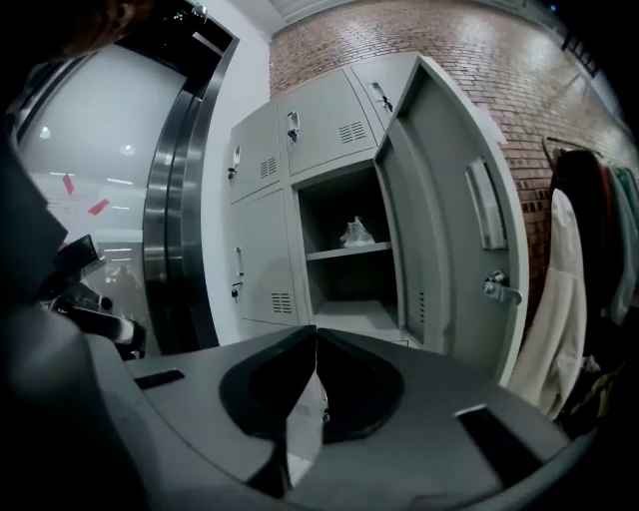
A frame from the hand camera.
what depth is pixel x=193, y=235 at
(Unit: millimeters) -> 440 millimeters
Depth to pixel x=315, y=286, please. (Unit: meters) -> 0.516 meters
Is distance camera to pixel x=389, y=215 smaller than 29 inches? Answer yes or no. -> Yes
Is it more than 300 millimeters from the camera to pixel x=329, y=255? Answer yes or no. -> Yes
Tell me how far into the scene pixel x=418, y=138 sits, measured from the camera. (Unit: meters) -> 0.176 meters
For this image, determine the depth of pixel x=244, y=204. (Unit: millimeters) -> 511 millimeters
